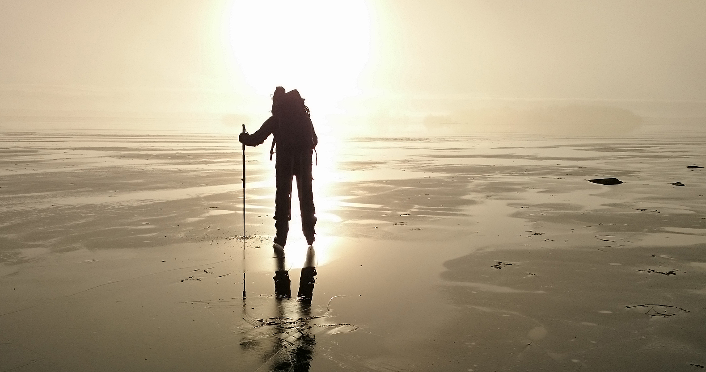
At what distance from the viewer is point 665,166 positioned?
82.1ft

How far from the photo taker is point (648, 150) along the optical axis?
37452mm

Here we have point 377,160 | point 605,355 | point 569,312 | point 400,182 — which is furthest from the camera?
point 377,160

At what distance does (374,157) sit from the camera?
1161 inches

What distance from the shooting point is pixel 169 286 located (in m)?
6.80

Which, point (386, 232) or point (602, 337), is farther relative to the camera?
point (386, 232)

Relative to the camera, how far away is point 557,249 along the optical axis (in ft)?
29.3

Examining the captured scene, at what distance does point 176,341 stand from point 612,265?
575cm

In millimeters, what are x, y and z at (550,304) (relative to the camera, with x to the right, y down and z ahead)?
(2072, 1248, 6263)

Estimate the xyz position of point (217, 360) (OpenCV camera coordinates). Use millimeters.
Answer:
(-1075, 1380, 4693)

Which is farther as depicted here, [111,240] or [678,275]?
[111,240]

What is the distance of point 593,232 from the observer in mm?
10239

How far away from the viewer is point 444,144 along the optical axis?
43922 mm

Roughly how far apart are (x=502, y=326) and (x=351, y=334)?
1.45 meters

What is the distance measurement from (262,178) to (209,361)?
15372 millimetres

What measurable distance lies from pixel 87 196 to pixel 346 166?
1183cm

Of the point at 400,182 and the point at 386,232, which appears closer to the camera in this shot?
the point at 386,232

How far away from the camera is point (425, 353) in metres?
4.92

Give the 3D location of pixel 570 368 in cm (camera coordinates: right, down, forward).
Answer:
(169, 142, 464)

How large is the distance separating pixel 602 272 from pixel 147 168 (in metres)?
18.0

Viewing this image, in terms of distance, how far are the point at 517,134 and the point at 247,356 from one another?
66327 millimetres

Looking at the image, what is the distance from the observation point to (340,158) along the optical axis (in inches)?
1143

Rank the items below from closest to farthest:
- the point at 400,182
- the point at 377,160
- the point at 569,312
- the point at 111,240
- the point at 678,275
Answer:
1. the point at 569,312
2. the point at 678,275
3. the point at 111,240
4. the point at 400,182
5. the point at 377,160
